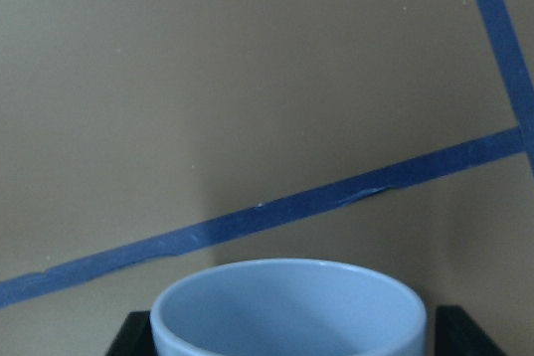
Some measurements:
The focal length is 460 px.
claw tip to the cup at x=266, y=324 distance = 1.0 cm
